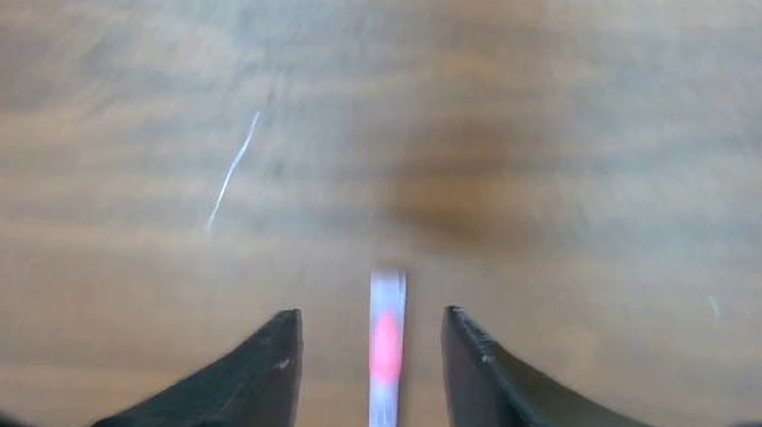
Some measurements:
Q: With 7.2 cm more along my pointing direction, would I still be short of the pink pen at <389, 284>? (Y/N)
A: N
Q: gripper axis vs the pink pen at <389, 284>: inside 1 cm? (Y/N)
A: N
